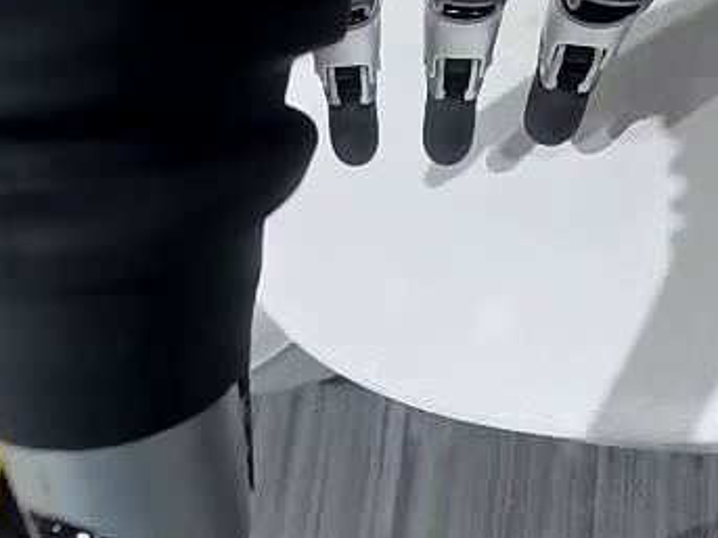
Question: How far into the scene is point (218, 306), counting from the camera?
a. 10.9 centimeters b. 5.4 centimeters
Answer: b

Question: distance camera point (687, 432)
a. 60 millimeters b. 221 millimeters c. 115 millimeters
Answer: c

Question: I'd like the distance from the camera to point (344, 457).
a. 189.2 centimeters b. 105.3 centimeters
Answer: b

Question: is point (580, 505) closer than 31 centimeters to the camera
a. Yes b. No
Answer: b

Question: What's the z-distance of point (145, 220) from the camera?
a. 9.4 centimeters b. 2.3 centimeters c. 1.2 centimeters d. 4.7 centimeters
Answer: d

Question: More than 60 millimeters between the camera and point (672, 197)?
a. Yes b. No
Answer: a

